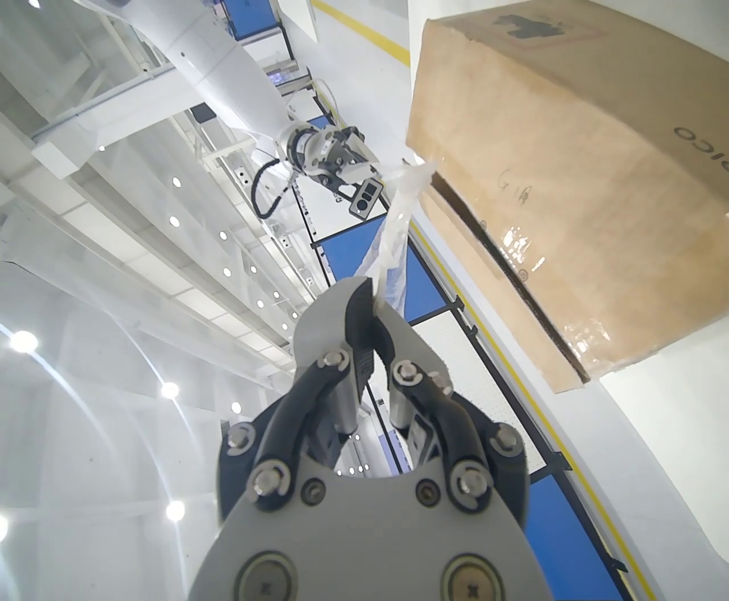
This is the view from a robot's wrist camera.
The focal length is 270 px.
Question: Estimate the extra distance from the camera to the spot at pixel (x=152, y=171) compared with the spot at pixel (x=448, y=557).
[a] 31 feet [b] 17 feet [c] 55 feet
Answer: b

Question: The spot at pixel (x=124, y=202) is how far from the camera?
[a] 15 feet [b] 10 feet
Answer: a

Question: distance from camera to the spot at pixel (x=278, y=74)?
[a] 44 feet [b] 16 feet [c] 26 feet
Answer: b

